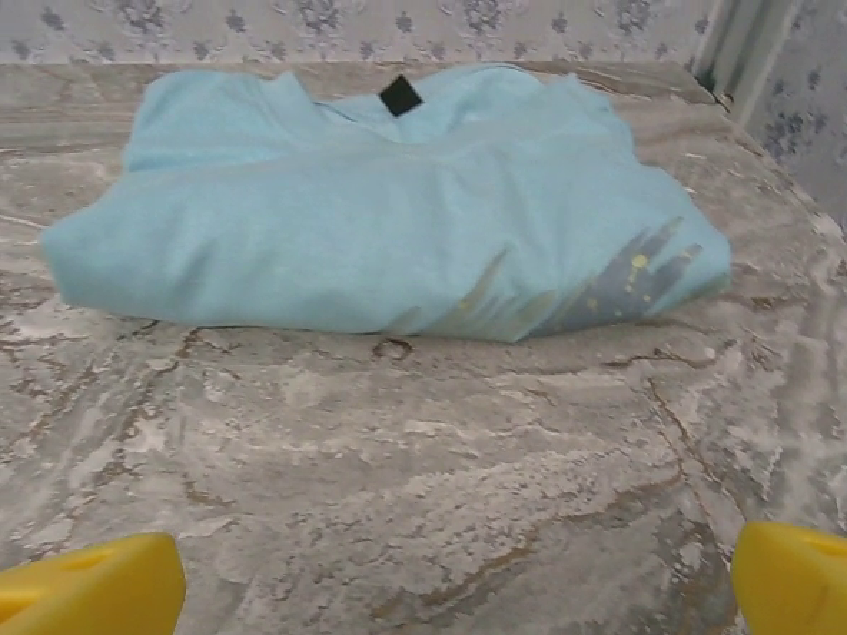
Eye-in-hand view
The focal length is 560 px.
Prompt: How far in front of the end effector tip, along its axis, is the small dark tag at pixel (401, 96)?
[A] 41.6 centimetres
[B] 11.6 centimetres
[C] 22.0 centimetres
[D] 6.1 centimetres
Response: C

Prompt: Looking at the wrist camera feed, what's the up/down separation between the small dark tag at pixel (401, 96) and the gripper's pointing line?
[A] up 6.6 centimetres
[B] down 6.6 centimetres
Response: A

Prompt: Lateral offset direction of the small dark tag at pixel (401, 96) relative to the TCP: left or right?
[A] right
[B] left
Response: B

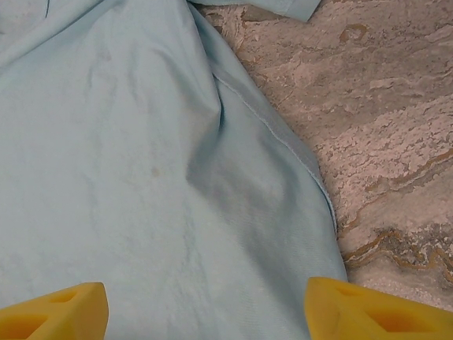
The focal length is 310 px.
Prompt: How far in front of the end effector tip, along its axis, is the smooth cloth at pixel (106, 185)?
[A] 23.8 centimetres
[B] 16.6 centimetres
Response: B

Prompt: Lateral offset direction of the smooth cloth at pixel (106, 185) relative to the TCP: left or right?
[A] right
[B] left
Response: B

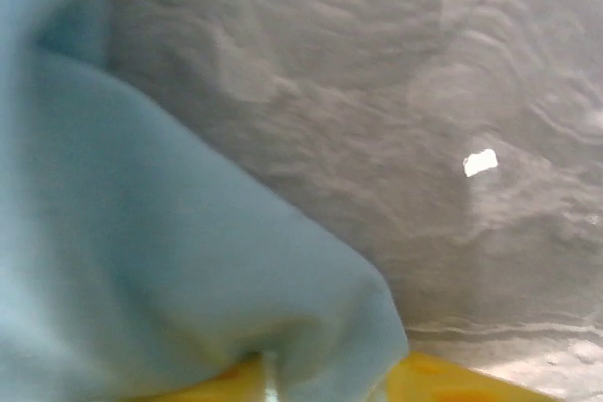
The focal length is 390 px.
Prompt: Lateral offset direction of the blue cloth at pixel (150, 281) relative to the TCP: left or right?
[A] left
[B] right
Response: A

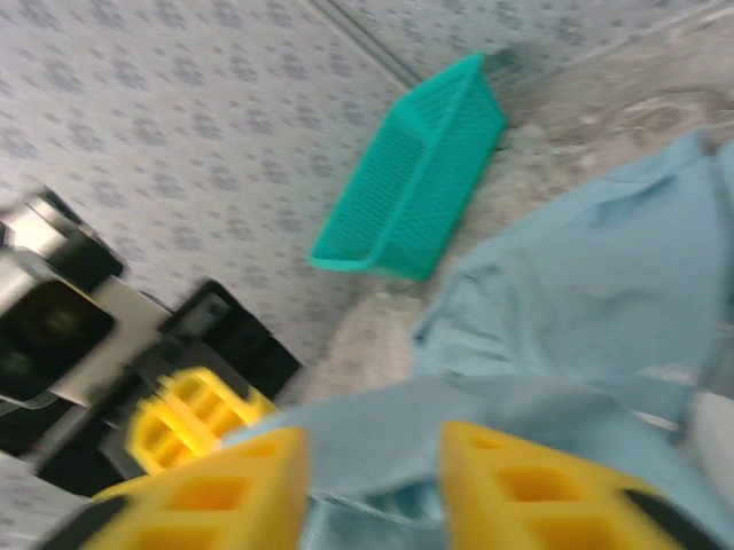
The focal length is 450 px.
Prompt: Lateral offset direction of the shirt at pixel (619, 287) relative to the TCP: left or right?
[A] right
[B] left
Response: A

